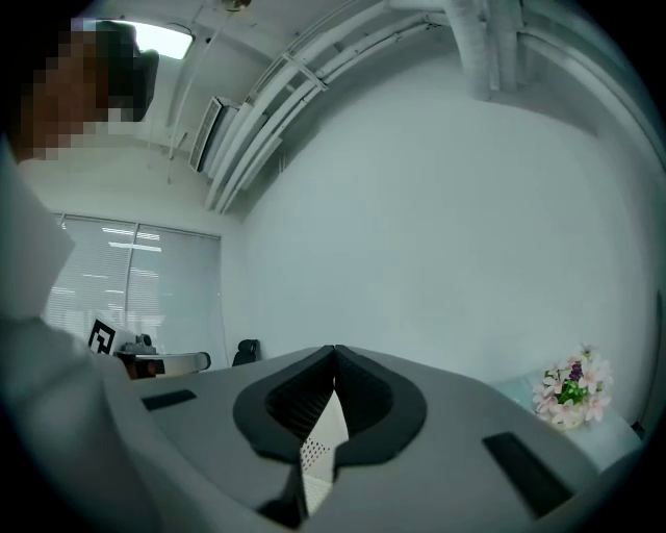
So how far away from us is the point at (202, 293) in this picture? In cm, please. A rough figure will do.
148 cm

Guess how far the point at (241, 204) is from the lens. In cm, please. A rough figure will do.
204 cm

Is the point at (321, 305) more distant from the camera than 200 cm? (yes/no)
No

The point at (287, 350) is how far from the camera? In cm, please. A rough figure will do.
113 cm

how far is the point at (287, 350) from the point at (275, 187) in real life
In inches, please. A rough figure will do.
61 in

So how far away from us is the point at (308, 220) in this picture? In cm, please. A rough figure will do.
107 cm

